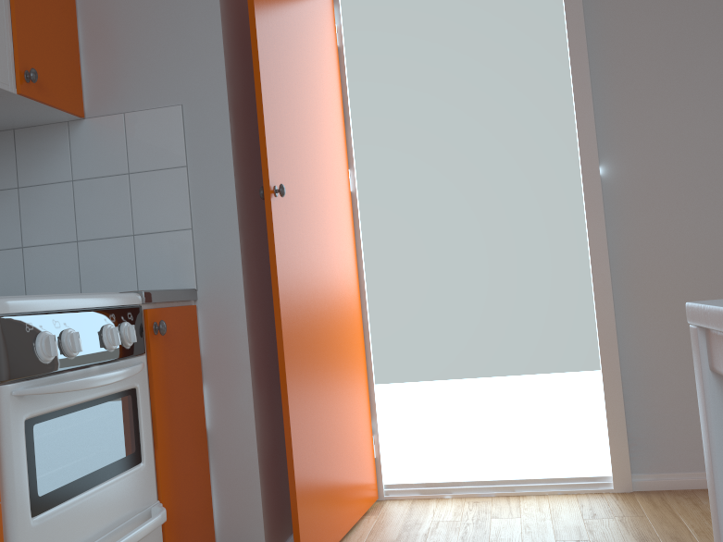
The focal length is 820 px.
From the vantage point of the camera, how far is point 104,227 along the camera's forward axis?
8.03 feet

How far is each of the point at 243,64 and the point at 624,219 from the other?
1.51m

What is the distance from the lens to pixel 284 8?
2.63 meters

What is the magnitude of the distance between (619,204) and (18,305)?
7.42 feet

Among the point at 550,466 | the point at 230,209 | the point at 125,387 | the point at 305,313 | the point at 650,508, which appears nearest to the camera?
the point at 125,387

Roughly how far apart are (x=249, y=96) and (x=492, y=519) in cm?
163

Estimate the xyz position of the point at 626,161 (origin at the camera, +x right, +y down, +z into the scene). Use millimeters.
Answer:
(977, -406, 3077)

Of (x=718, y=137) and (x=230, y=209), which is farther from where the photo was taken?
(x=718, y=137)

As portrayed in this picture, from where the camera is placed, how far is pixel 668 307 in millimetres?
3047

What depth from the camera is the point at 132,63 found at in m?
2.44

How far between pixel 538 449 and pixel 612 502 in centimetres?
636

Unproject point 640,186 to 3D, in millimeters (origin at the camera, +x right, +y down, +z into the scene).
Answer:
(1024, -312, 3067)

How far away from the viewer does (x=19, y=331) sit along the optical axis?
1497 mm

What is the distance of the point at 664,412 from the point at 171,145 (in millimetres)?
1989

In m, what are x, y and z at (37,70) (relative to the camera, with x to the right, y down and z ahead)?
(-0.89, -0.55, 2.21)

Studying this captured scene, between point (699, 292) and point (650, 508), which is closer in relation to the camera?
point (650, 508)

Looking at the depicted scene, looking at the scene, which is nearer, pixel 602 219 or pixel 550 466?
pixel 602 219

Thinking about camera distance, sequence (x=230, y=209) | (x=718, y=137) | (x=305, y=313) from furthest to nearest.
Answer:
(x=718, y=137)
(x=305, y=313)
(x=230, y=209)

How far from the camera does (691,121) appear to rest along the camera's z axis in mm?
3038

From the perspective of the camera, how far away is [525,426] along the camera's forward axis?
10.5 m

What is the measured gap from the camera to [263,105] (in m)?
2.36

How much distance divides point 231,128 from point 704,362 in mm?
1779

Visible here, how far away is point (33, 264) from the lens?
98.0 inches
